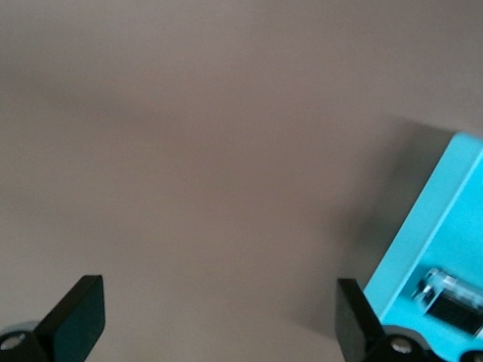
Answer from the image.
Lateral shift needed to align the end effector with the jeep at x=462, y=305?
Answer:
Right 26.2 centimeters.
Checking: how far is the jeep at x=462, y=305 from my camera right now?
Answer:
Around 45.9 centimeters.
